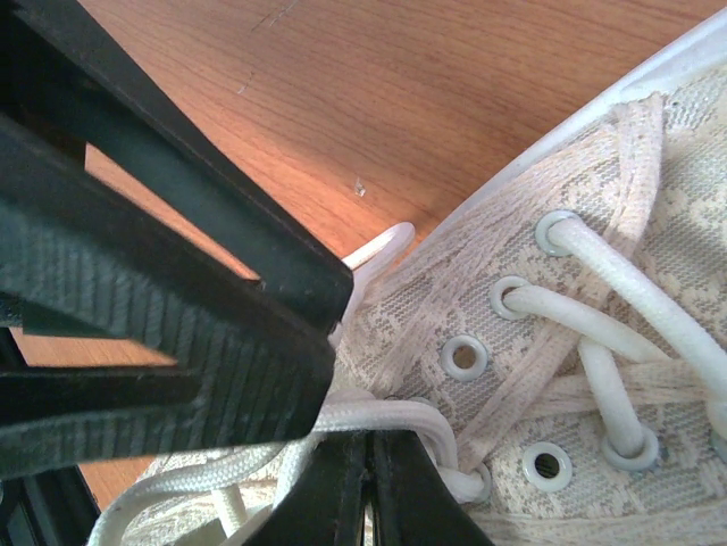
Operator: Where along the depth axis is the surface at column 358, row 225, counting from the camera in cm?
Robot: 16.8 centimeters
Operator: Where along the depth axis is the surface at column 574, row 217, counting from the camera in cm?
Robot: 8.4 centimeters
Operator: what's the real distance the surface at column 566, row 461 to the surface at column 471, row 377
Use cm.
Robot: 2.2 centimeters
Operator: Depth reading at the surface at column 36, row 126 in cm?
Robot: 7.3 centimeters
Operator: Along the viewing direction, how far away is the surface at column 364, row 451 in cm?
Robot: 7.4 centimeters
Operator: The surface at column 471, row 377 — depth in cm?
Robot: 8.8 centimeters
Operator: What depth does the camera see the surface at column 415, row 424 at in cm?
Robot: 8.0 centimeters
Operator: Using depth, how far is the surface at column 36, row 126 from the surface at column 358, row 225 in cm?
Robot: 10.9 centimeters
